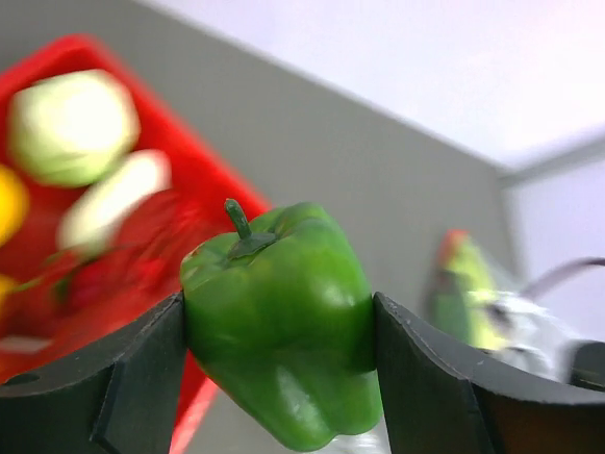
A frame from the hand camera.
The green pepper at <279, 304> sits 122 mm from the camera.
